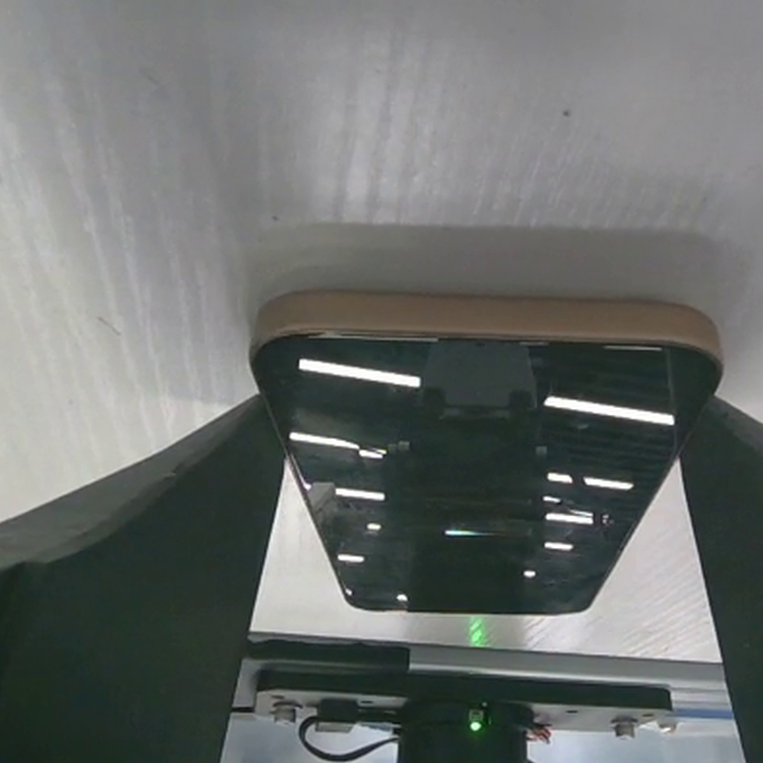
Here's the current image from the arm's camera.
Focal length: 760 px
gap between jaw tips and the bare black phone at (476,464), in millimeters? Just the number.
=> 12
